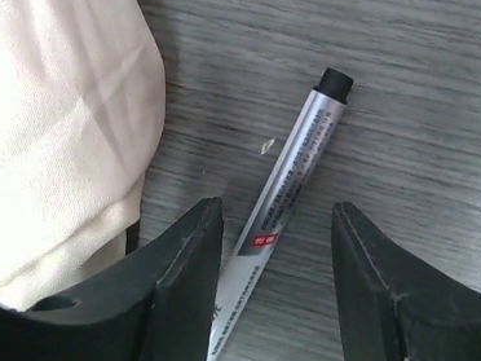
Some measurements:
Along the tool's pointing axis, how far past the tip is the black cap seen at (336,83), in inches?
Approx. 0.9 in.
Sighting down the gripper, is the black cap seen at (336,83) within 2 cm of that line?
no
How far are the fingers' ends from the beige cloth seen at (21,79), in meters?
Close to 0.076 m.
